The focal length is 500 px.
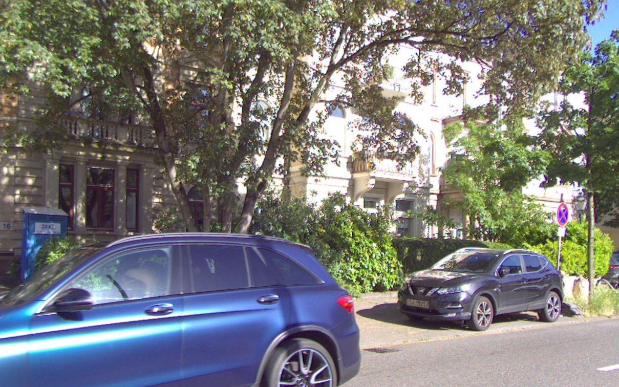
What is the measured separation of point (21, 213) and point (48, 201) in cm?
188

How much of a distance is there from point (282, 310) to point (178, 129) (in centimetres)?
1307

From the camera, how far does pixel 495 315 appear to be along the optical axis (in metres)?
12.2

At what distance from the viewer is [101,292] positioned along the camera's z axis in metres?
3.44

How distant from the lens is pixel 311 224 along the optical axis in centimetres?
1718

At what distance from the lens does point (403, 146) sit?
13581 mm

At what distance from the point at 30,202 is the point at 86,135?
2.95 m

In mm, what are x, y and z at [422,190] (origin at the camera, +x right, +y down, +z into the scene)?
(5579, -111, 26656)

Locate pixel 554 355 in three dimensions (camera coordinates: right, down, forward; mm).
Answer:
(3480, 2254, 7628)

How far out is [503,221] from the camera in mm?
21977

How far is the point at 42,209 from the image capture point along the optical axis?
1378 cm

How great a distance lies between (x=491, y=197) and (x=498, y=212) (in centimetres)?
69

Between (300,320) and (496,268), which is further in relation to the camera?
(496,268)

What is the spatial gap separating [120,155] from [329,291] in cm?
1440

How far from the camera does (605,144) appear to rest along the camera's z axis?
1333 cm

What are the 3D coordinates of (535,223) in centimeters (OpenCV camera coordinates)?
(887, 123, 2141)

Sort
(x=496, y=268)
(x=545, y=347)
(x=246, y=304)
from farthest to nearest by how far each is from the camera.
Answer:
1. (x=496, y=268)
2. (x=545, y=347)
3. (x=246, y=304)

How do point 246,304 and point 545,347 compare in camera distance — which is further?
point 545,347

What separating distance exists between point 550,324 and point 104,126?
15.3 metres

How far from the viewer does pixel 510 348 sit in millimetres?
8191

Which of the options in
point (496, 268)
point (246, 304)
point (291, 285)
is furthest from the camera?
point (496, 268)

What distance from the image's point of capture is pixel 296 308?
440cm

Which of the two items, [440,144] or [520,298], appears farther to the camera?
[440,144]
